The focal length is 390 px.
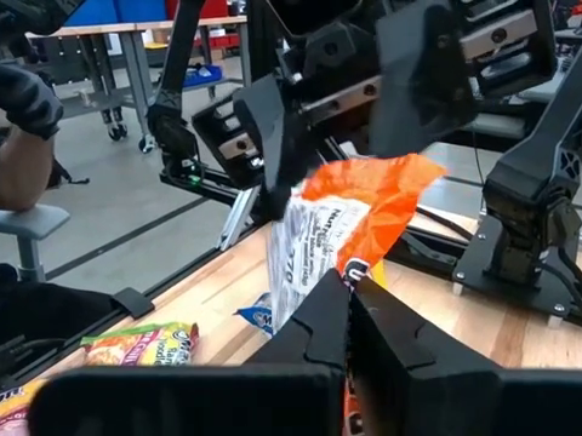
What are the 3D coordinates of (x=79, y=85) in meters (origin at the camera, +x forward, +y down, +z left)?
(3.403, -1.118, 1.778)

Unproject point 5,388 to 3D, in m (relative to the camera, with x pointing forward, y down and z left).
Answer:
(0.384, 0.162, 0.270)

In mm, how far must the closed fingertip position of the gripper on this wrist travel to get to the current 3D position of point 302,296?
18

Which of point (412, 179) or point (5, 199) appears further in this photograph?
point (5, 199)

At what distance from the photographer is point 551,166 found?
1.223 ft

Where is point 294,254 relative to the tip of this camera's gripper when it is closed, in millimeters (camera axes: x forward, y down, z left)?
(24, -7, 15)

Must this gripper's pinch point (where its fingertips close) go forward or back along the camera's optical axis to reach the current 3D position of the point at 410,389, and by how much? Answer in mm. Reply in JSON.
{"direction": "back", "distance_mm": 52}

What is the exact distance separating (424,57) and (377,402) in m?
0.137

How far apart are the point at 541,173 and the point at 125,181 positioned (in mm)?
2835

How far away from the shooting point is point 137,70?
3136 mm

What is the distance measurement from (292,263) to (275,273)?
1.1 centimetres

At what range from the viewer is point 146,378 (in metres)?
0.035

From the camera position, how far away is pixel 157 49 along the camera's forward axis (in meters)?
3.380

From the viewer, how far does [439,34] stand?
156 millimetres

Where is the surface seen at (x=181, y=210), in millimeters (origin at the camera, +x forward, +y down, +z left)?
(2415, -47, 658)

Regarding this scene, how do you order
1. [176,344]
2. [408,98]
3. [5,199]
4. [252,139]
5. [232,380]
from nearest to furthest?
[232,380] → [408,98] → [252,139] → [176,344] → [5,199]

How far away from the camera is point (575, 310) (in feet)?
1.385

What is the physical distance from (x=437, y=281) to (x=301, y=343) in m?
0.477

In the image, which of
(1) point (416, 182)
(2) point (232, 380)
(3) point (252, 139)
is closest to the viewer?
(2) point (232, 380)

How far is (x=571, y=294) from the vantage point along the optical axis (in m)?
0.432

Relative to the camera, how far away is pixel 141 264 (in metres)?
1.938

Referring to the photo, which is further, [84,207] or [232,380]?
[84,207]

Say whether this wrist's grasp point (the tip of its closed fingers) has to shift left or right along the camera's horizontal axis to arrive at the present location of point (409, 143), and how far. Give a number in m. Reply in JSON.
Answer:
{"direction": "right", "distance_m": 0.028}

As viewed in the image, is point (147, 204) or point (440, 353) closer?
point (440, 353)

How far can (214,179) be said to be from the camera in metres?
0.776

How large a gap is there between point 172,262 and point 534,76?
6.297 feet

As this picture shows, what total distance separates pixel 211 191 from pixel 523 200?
1.710 feet
